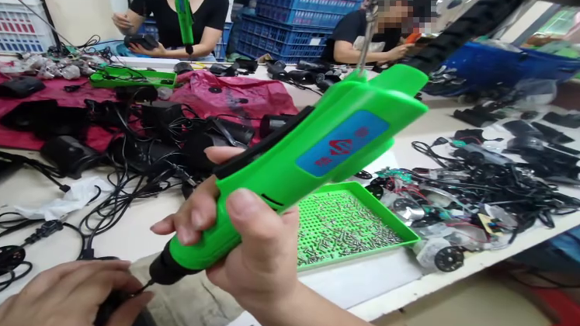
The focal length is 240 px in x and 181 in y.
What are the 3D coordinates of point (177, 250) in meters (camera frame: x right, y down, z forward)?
(-0.067, 0.070, 0.137)

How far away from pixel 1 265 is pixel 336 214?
463 millimetres

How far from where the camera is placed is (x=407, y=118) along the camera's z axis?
0.355 ft

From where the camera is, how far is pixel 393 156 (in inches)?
28.17

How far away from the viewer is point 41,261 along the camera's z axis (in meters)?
0.23

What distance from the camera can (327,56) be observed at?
5.217 feet

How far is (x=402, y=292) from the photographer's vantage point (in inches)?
14.27

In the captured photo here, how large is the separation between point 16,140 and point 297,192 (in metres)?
0.56

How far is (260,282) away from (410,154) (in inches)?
27.55

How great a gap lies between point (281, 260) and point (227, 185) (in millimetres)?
57

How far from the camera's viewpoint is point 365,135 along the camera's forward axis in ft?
0.35

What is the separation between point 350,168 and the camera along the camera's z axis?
0.398 ft

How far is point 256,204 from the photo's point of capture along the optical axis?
0.375 ft

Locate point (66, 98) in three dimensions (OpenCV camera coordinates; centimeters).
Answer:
(-57.8, -22.8, 51.4)

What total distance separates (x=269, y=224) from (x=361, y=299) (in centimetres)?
30.6

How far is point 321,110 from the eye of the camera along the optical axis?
0.362 feet

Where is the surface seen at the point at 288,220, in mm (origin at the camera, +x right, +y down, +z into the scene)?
(-2, 46, 152)

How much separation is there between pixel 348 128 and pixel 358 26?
164.4 cm

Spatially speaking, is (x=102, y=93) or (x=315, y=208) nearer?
(x=315, y=208)
